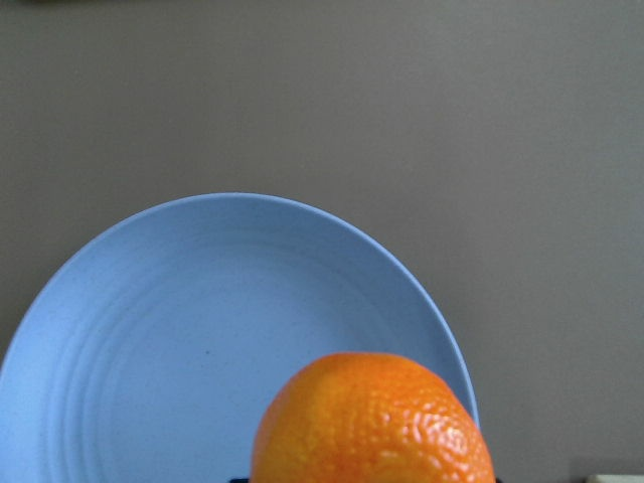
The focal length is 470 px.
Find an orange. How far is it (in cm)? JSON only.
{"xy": [360, 417], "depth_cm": 11.7}
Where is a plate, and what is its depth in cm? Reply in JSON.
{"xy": [148, 359], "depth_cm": 23.9}
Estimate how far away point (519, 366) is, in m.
0.23
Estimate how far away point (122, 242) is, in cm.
23.0
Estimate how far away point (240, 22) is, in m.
0.27
